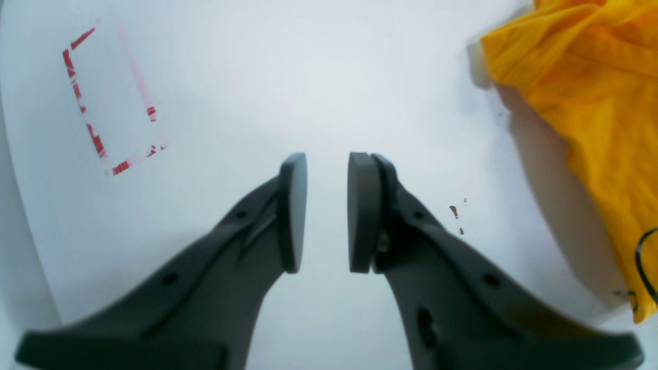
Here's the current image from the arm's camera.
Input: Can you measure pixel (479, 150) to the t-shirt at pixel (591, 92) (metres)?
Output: 0.075m
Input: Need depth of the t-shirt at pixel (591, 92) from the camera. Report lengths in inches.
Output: 7.0in
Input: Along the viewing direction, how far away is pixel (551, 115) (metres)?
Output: 0.182m
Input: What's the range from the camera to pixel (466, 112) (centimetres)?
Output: 19.9cm
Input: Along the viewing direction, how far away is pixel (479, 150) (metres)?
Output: 0.199m
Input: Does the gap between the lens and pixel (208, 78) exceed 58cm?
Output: No
